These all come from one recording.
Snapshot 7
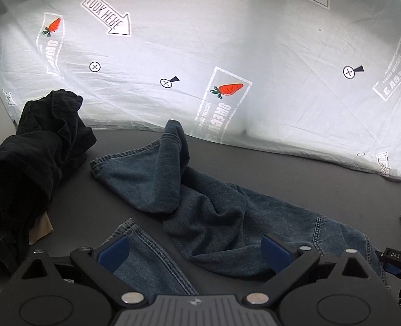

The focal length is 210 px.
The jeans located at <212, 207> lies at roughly 0.340 m from the camera.
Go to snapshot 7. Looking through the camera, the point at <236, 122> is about 0.520 m away.
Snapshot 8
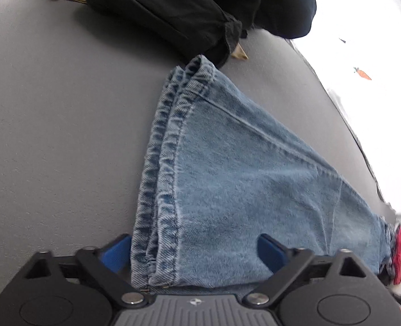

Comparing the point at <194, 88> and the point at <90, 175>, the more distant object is the point at <194, 88>.
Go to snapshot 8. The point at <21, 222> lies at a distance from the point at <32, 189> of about 0.026 m.
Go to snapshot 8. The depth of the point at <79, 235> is 0.126 m.
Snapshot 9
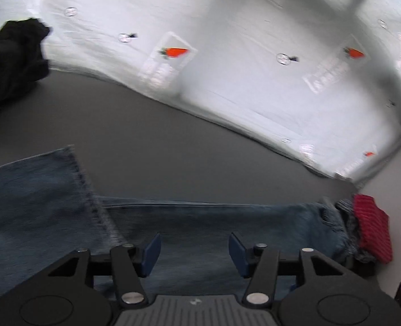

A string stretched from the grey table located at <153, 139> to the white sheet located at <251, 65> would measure 0.312 m.
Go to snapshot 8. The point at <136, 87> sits 0.195 m from the camera.
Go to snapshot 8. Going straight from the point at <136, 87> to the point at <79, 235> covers 0.145 m.
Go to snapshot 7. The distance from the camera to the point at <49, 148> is 0.283 m.
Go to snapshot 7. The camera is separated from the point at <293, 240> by 0.352 m.
